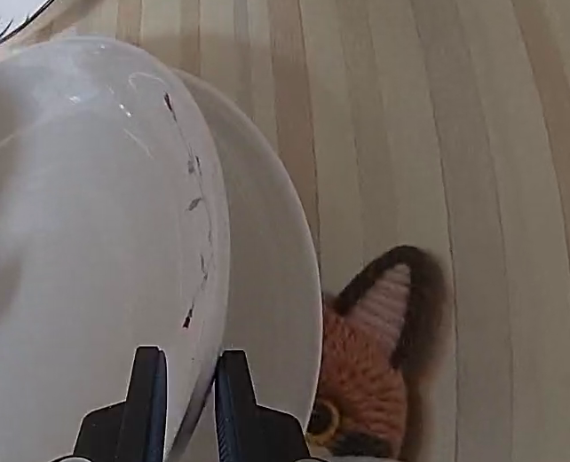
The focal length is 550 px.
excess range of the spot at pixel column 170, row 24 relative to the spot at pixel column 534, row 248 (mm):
78
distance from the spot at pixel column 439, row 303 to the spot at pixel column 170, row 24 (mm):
162
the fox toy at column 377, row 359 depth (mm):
159
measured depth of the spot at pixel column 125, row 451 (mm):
84
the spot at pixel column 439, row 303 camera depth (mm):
156
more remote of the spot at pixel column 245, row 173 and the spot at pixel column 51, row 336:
spot at pixel column 51, row 336
